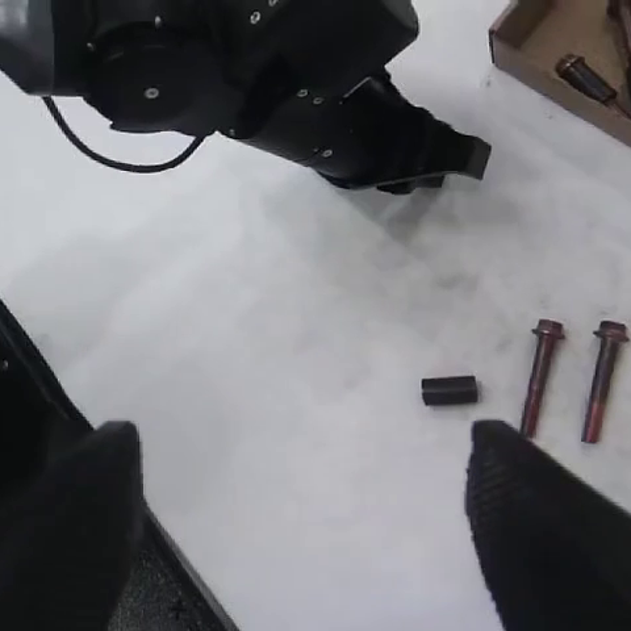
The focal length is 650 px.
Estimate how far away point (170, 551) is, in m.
0.462
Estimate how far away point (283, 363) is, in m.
0.473
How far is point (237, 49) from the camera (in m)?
0.274
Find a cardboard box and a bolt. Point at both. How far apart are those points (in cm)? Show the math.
Cardboard box: at (537, 32), depth ~ 47.1 cm
Bolt: at (613, 335), depth ~ 39.4 cm
Gap in the image plane ~ 21.4 cm
Depth gap = 47.1 - 39.4 = 7.7 cm
Distance = sqrt(gap in the image plane**2 + depth gap**2) = sqrt(21.4**2 + 7.7**2) = 22.7 cm
